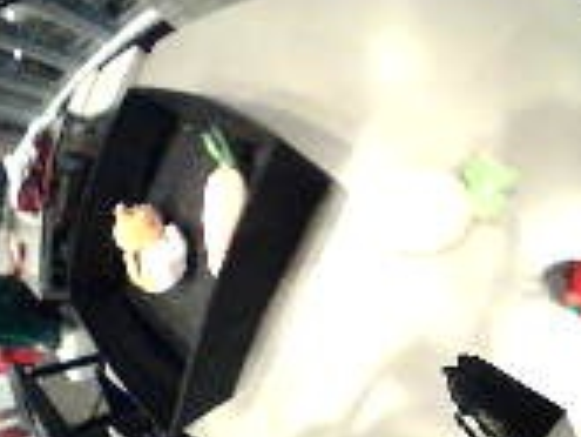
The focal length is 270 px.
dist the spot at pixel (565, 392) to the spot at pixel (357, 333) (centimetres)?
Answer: 29.4 cm
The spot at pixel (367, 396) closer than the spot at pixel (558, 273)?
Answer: nope
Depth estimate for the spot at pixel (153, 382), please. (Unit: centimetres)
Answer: 36.2 cm
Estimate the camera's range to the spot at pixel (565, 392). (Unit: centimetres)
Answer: 15.7 cm
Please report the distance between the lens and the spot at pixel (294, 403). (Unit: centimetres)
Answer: 34.0 cm
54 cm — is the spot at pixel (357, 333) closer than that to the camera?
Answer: yep
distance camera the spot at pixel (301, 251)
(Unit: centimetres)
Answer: 36.8 cm
